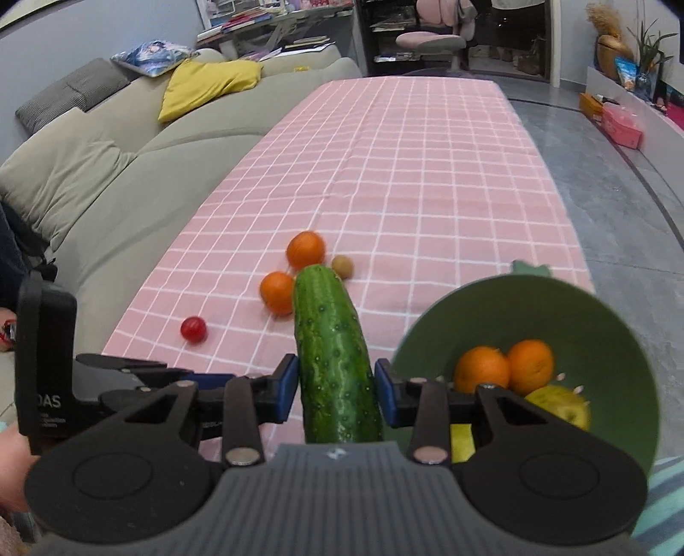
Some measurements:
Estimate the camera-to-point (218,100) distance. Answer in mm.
It's roughly 1054 mm from the lens.

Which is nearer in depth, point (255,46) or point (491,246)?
point (491,246)

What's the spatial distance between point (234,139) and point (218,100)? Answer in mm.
It comes to 508 mm.

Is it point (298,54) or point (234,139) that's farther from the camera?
Point (298,54), I'd say.

